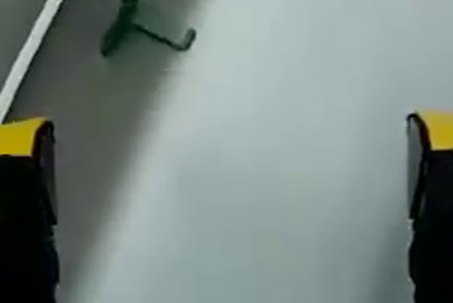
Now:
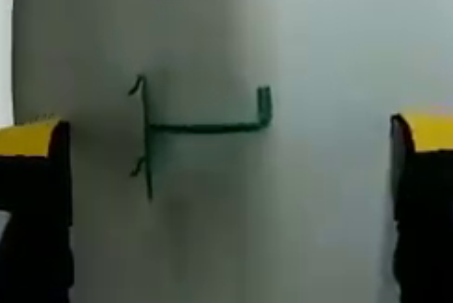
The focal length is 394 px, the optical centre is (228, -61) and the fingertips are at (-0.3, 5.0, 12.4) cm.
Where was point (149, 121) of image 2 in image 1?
[129, 20]
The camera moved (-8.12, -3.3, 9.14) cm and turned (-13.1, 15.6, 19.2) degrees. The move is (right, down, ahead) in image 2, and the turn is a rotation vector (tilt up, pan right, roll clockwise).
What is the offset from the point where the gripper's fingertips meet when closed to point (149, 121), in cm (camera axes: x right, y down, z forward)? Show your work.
Match in image 1: (129, 20)
Lens distortion: significant, but it mostly cancels in the depth
With the camera's turn undone = (129, 20) rotated by (13.1, -15.6, -19.2) degrees = (31, -18)
Disparity in y = -18 - 121 = -139 px
Pixels from centre = -18 - (-61) = 43 px
Depth = (focal length * move down - pixels from centre * move ahead) / disparity = (394 * (-3.3) - 43 * 9.14) / (-139) = (-1300.2 - 393.02) / (-139) = -1693.22 / (-139) = 12.2 cm
Right of the camera: about -2.7 cm
Down from the camera: about 6.2 cm
Offset = (right, down, depth) - fingertips = (-2.7, 6.2, 12.2) - (-0.3, 5.0, 12.4) = (-2.4, 1.2, -0.2) cm
If I closed now, would that point be between the fingertips? maybe
